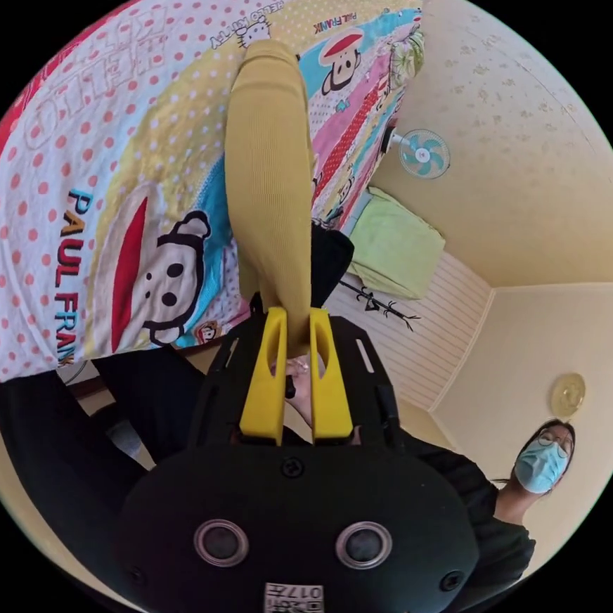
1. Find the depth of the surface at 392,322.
96.4 inches, roughly.
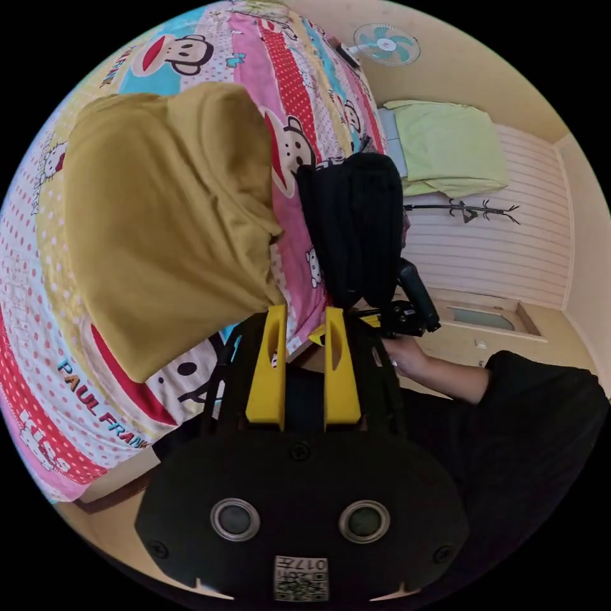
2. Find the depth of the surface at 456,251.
62.3 inches, roughly.
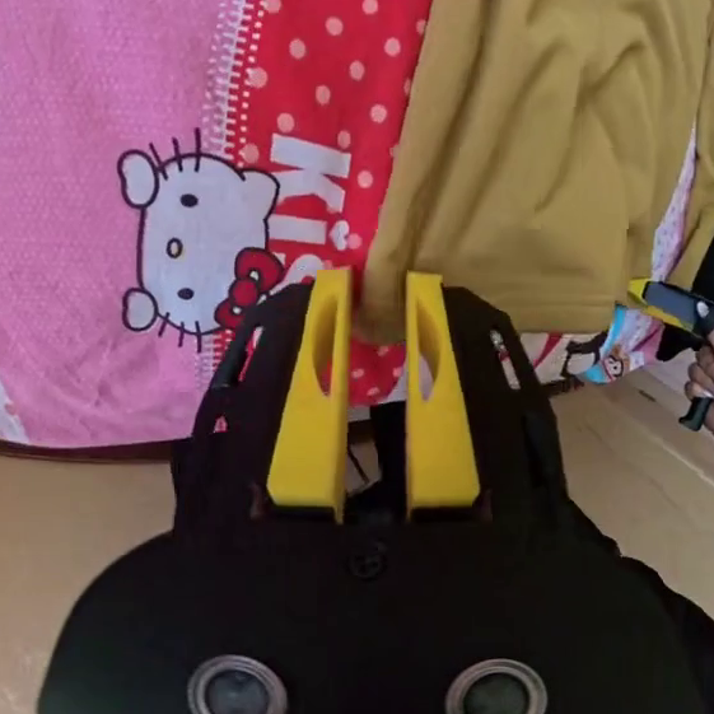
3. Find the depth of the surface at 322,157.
5.1 inches, roughly.
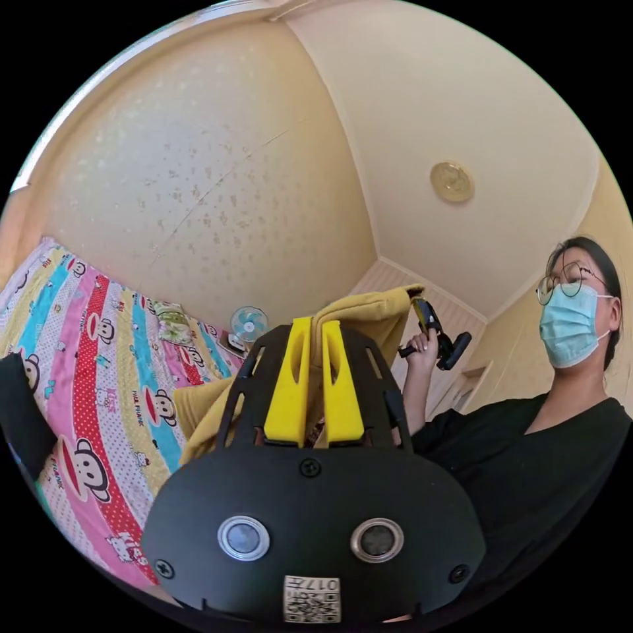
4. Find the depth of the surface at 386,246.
97.4 inches, roughly.
